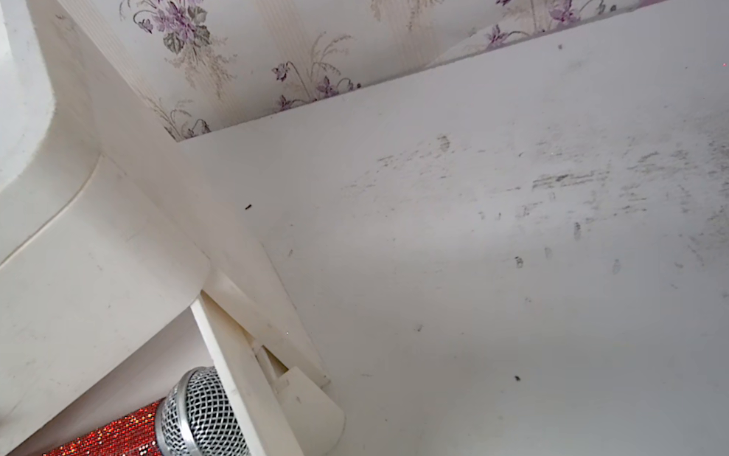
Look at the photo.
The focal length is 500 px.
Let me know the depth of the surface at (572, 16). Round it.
about 52 centimeters
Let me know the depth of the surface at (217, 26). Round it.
about 55 centimeters
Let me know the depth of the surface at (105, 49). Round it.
about 58 centimeters
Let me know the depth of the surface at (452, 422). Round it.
about 31 centimeters
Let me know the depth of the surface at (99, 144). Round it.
about 19 centimeters
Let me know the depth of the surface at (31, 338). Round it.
about 19 centimeters
